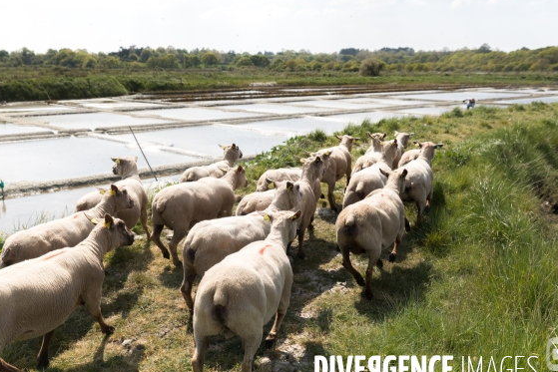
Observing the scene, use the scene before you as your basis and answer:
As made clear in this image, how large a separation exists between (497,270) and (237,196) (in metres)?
5.93

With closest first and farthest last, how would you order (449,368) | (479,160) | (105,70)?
1. (449,368)
2. (479,160)
3. (105,70)

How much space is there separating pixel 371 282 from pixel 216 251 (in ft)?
8.51

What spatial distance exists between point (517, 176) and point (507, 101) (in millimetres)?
26116

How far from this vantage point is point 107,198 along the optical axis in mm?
7628

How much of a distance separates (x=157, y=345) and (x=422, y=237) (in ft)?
17.7

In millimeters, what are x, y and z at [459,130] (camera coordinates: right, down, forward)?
(7290, -2256, 19711)

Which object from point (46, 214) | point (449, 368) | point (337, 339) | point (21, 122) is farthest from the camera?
point (21, 122)

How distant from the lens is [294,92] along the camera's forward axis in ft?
138

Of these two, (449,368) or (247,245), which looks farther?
(247,245)

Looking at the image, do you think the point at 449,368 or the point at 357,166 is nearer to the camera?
the point at 449,368

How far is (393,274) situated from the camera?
25.4ft

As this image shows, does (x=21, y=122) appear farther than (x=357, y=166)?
Yes

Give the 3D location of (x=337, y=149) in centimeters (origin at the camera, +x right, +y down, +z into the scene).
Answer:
(143, -90, 1182)

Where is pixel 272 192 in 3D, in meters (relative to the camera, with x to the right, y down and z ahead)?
(-0.12, 0.12, 8.41)

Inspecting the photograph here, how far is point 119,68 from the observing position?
74046 mm

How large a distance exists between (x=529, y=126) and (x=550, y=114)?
26.9 ft

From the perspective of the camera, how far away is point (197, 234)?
6.24 m

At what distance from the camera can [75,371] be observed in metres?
5.34

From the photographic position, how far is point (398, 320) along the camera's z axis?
225 inches

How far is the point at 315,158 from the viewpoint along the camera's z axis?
28.4 feet

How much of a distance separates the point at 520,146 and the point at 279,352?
12541mm

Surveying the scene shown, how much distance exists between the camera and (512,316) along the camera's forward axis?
5.63 metres
